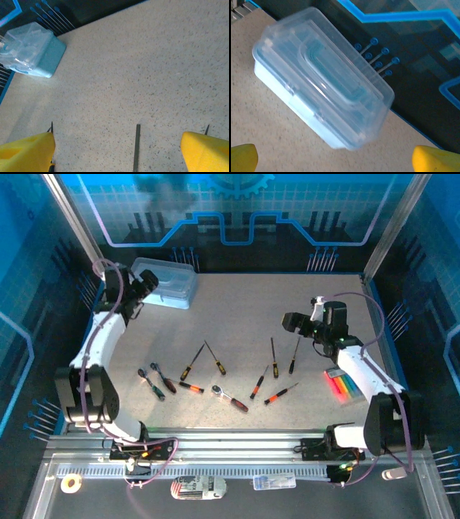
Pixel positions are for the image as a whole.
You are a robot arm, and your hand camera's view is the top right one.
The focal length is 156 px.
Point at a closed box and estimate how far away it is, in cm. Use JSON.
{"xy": [294, 102], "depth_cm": 27.4}
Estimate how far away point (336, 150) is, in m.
0.353
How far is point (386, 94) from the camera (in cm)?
32.8
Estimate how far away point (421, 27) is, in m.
0.312
